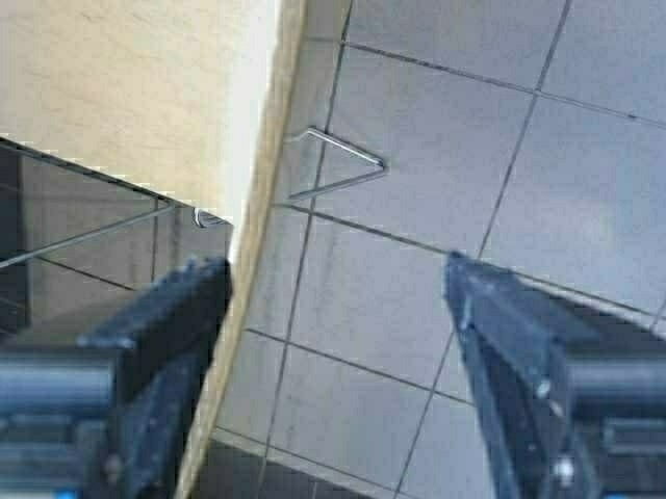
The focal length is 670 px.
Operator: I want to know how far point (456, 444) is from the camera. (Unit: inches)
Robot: 48.3 in
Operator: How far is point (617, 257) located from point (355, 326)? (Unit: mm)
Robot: 437 mm
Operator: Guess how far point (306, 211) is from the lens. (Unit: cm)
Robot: 106.4 cm
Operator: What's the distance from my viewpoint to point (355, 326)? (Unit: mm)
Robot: 1148 mm
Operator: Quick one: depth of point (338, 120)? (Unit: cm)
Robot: 98.4 cm
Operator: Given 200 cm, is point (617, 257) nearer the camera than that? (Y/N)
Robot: Y
